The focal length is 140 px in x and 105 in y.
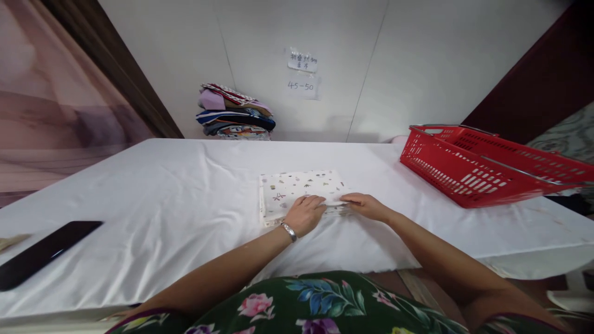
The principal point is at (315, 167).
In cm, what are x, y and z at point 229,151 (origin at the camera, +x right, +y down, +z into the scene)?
(-42.8, -10.7, 71.9)

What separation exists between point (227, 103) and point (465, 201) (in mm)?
1304

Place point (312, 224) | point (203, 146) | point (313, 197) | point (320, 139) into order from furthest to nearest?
point (320, 139), point (203, 146), point (313, 197), point (312, 224)

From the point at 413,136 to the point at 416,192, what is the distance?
328 millimetres

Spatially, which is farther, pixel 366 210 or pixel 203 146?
pixel 203 146

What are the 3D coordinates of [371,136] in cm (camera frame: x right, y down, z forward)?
(69.4, -49.6, 175.7)

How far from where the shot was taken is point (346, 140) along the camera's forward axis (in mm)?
1617

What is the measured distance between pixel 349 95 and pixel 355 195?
127.1cm

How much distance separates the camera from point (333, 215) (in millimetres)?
446

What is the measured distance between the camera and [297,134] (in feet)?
4.617

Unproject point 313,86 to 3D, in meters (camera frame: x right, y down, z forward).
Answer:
(-0.014, -0.836, 1.119)

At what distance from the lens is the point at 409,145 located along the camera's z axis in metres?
0.687

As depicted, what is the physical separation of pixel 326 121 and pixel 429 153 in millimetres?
991

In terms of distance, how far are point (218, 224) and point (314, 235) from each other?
0.868ft

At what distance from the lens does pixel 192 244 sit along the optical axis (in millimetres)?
346

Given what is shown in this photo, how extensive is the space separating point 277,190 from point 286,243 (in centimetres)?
22.2

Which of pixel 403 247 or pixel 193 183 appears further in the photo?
pixel 193 183

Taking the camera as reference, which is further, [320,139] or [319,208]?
[320,139]

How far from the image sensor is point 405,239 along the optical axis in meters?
0.325

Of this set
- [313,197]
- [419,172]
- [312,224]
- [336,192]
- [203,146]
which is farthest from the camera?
[203,146]

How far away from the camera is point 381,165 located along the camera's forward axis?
717 mm

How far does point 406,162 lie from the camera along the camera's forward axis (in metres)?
0.737

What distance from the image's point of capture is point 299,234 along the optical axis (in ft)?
1.064
